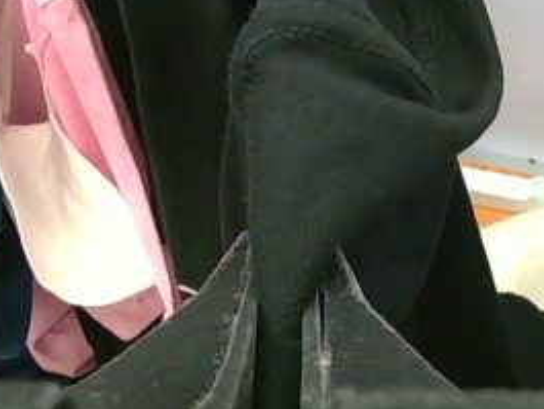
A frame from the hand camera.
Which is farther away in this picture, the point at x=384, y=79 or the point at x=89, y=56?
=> point at x=89, y=56
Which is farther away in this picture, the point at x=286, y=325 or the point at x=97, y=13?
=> point at x=97, y=13
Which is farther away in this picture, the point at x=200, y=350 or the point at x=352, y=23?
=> point at x=352, y=23
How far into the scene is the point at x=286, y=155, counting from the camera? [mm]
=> 126
